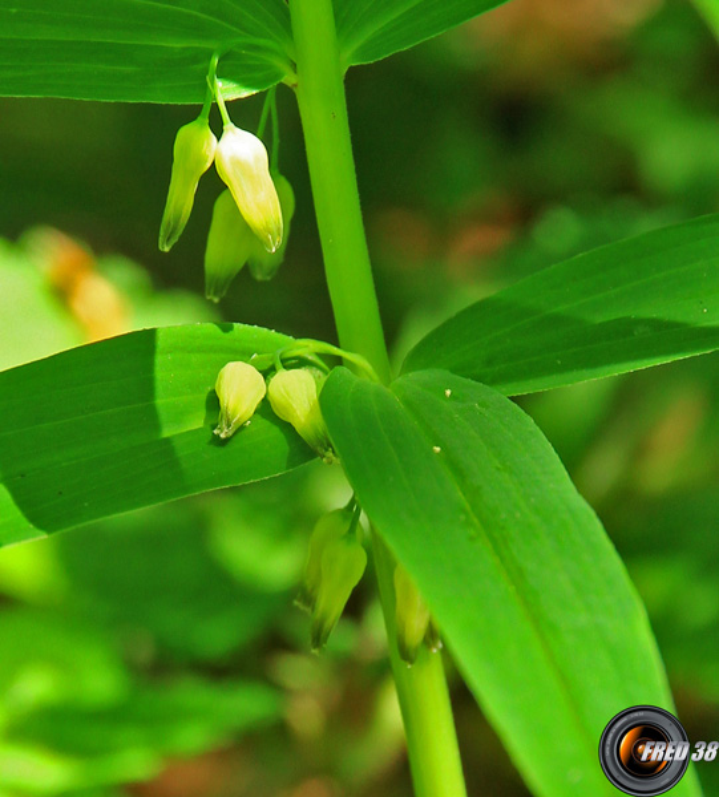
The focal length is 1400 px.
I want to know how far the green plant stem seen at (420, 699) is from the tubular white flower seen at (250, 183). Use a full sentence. The estimated distance from the tubular white flower seen at (250, 183) to the green plant stem seen at (420, 699) is 1.4 inches.
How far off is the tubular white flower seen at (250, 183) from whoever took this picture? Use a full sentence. In camera coordinates, the tubular white flower seen at (250, 183) has a depth of 3.7 inches.
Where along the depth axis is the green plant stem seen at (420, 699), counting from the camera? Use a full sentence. The camera sees the green plant stem seen at (420, 699) at a depth of 3.8 inches.
